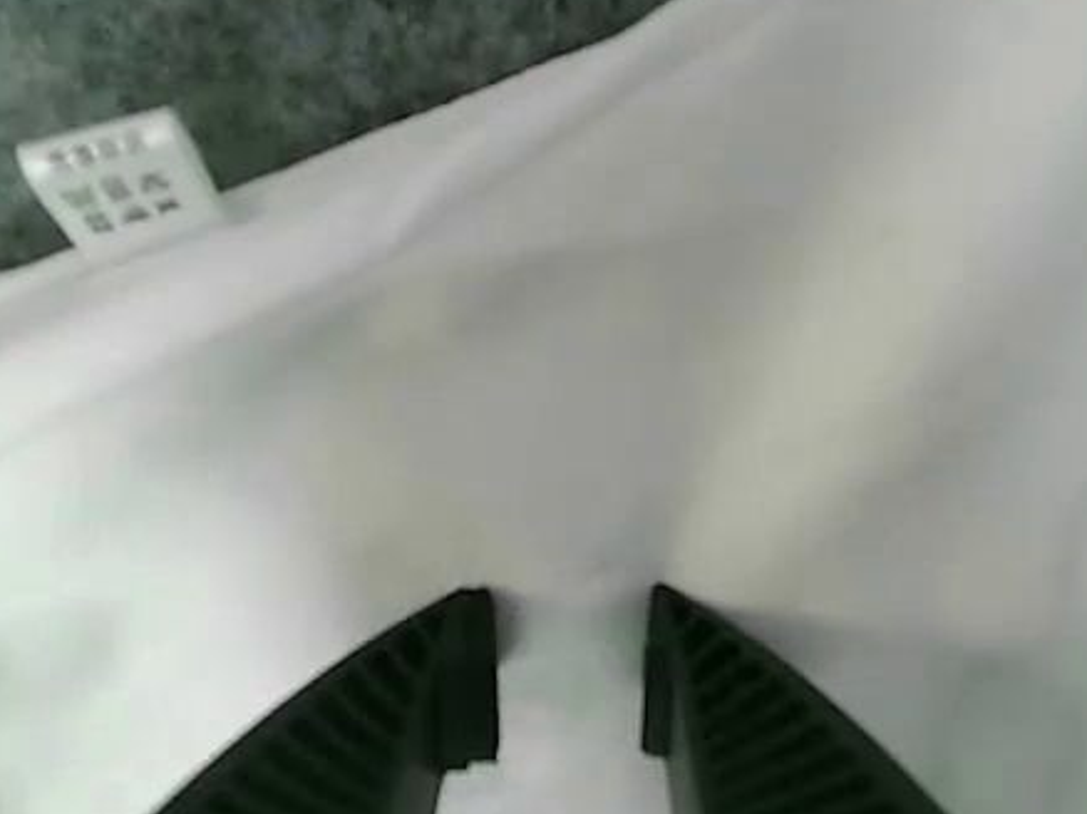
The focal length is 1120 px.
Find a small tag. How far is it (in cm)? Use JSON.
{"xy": [160, 182], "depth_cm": 13.4}
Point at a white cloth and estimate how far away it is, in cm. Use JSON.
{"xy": [889, 304], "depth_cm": 14.1}
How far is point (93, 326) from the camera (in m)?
0.138
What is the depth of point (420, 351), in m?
0.143
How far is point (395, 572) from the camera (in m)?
0.146
